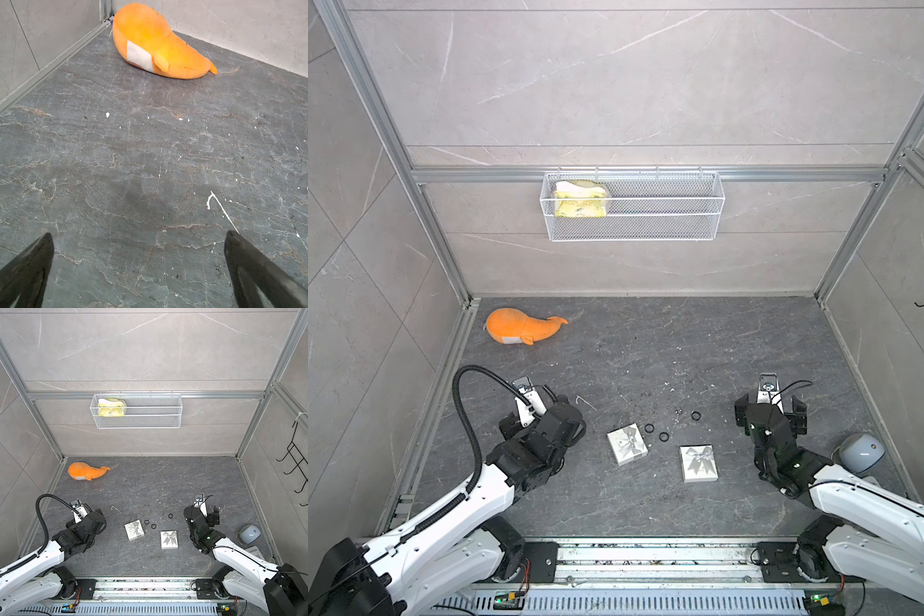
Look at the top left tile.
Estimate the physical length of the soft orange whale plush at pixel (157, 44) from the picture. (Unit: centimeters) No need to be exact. 17 centimeters
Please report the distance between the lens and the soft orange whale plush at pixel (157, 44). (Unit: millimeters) 311 millimeters
